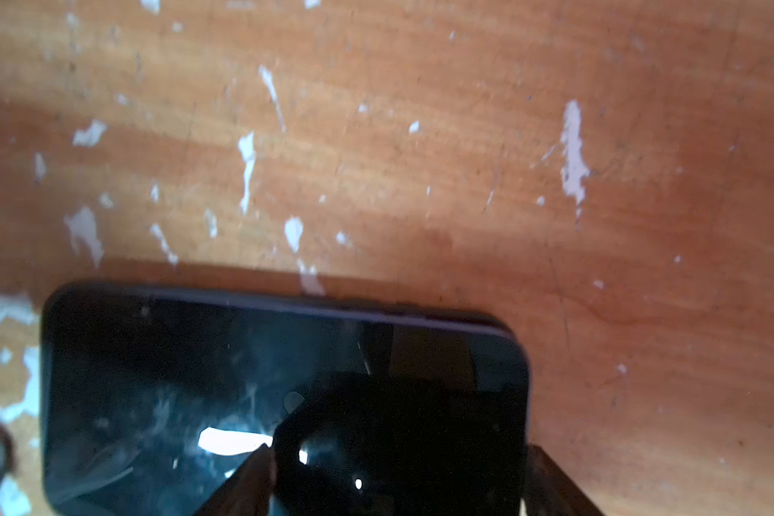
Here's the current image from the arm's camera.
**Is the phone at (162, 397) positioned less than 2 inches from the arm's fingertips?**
no

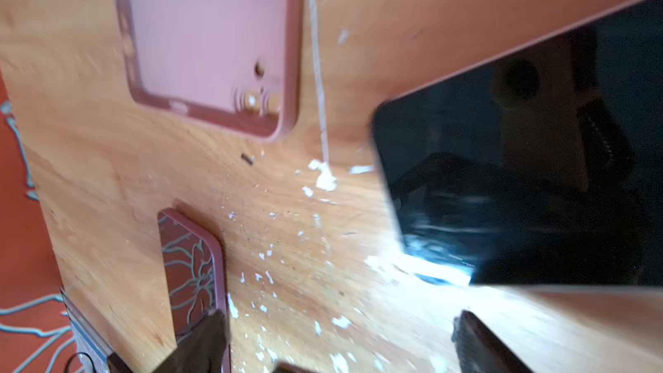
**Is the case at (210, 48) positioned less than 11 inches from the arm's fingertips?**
yes

